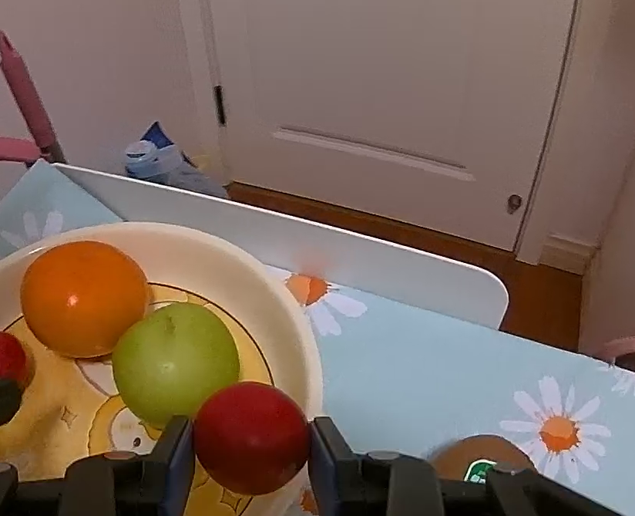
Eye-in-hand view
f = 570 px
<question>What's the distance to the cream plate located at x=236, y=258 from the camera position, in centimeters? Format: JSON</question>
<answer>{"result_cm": 27.0}</answer>
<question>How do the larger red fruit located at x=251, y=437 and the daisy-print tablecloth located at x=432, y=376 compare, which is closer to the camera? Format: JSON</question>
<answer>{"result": "larger red fruit"}</answer>
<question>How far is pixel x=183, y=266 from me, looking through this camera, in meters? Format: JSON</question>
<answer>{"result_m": 0.285}</answer>
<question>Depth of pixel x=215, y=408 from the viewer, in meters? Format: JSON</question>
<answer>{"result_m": 0.133}</answer>
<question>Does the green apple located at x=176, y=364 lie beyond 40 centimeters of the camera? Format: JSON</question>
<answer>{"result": false}</answer>
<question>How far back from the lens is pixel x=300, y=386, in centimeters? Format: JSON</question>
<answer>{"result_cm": 22.9}</answer>
